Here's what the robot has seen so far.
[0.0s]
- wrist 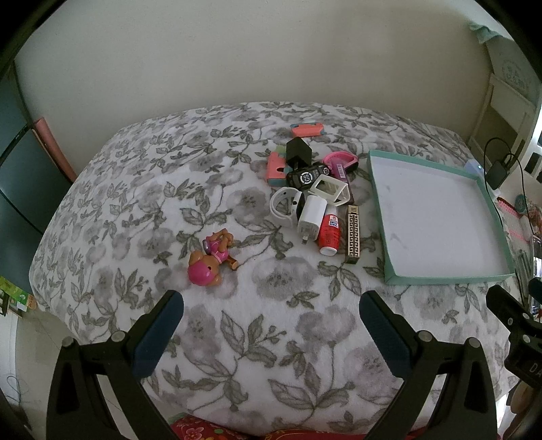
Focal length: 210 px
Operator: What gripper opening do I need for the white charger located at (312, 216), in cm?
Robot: 2.7 centimeters.
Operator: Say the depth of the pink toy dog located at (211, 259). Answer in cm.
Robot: 24.7 centimeters.
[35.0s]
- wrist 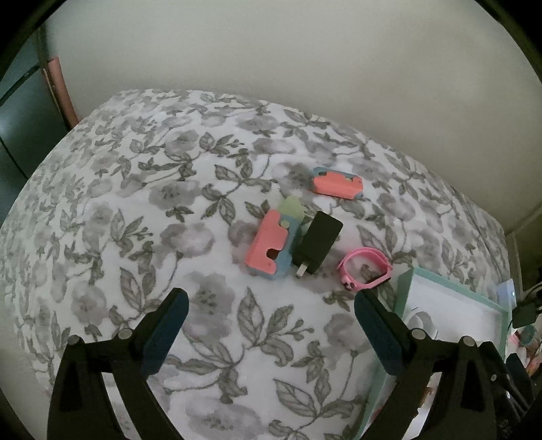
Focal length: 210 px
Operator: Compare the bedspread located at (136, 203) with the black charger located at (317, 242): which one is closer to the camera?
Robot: The black charger.
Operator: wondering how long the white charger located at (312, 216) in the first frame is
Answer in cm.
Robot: 6.2 centimeters.
